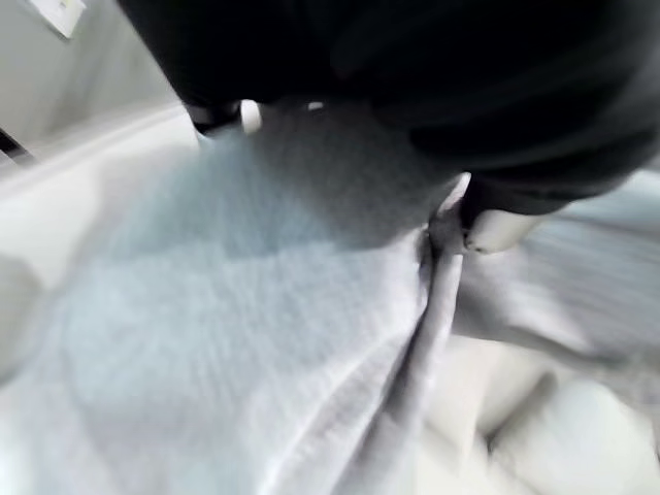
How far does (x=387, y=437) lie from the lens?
11.9cm

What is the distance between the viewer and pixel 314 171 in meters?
0.11

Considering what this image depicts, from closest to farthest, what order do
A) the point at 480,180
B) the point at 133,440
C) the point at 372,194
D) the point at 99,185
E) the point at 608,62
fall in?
the point at 608,62
the point at 480,180
the point at 133,440
the point at 372,194
the point at 99,185

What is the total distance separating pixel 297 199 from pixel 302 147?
17 mm

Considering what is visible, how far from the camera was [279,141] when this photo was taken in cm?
10.9

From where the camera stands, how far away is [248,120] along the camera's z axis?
0.12m

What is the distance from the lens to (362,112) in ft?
0.32

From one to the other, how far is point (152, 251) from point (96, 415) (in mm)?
48

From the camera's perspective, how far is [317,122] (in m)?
0.10

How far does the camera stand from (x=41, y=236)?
17.2cm

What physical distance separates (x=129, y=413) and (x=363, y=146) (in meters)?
0.10

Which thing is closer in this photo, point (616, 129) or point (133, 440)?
point (616, 129)

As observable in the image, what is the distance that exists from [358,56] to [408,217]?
0.10 meters

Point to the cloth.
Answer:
(258, 341)

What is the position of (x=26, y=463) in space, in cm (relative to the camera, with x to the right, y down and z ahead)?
(-12.5, 7.9, 12.8)

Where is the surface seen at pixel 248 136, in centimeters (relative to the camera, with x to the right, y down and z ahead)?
(-3.0, -4.4, 11.0)

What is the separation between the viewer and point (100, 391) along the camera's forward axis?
0.09m

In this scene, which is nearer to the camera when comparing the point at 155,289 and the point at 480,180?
the point at 480,180
